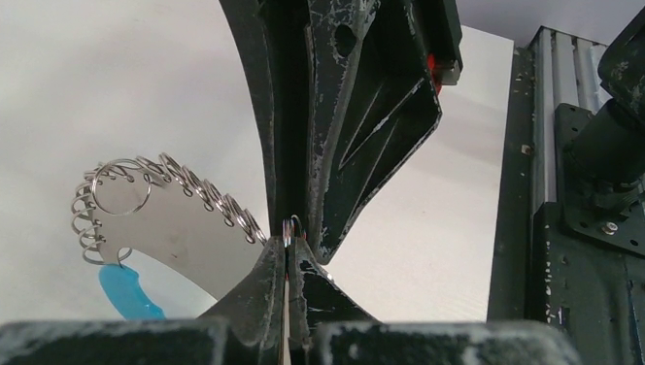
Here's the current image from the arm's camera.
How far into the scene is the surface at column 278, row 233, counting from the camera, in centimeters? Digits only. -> 16
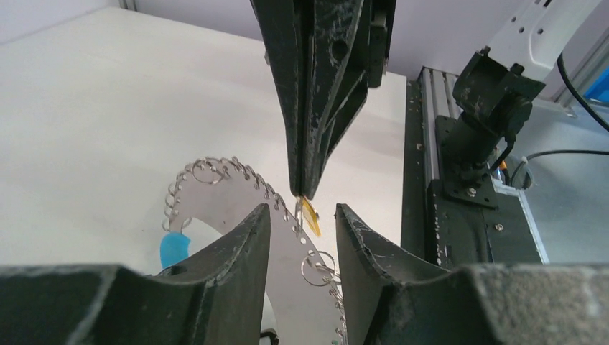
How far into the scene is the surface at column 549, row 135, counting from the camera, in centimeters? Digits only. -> 56
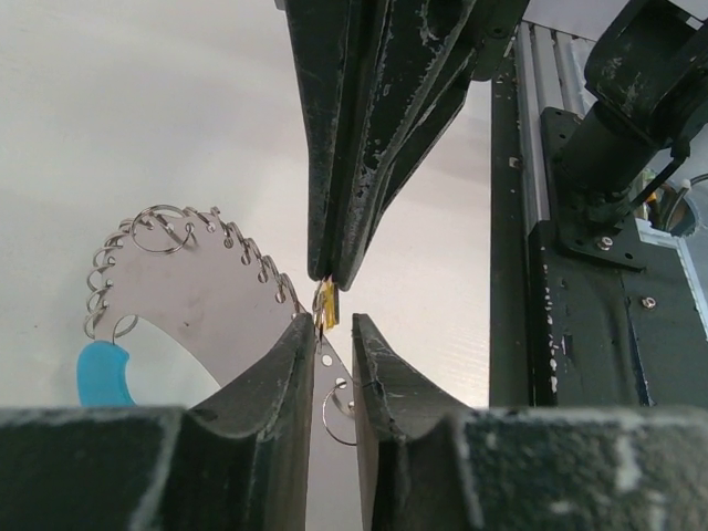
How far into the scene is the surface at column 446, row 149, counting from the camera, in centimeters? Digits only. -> 43
